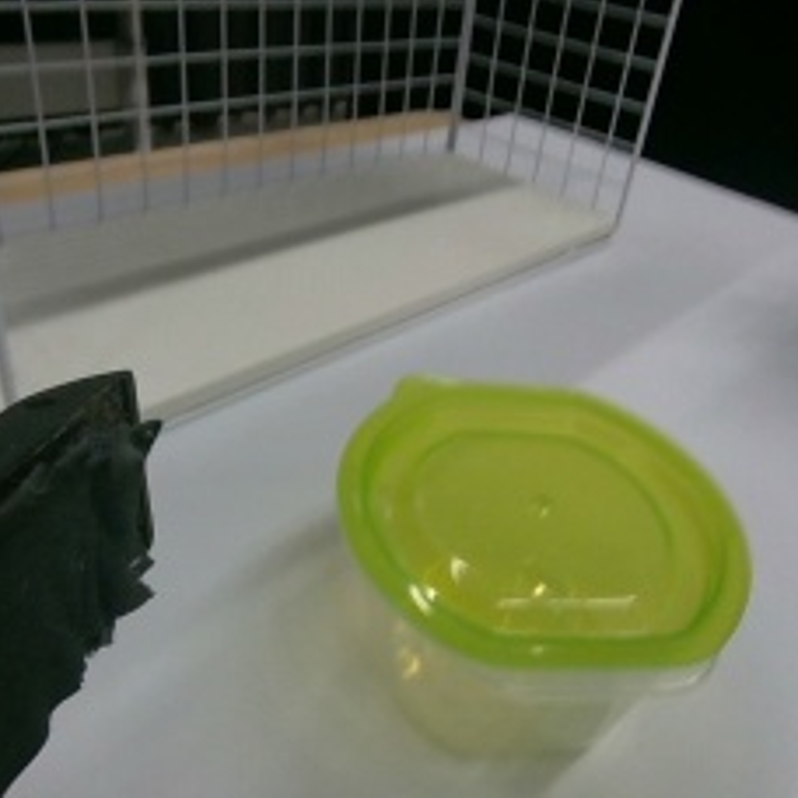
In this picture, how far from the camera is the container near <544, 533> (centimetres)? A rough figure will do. ~19 cm
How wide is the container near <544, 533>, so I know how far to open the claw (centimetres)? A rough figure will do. ~10 cm
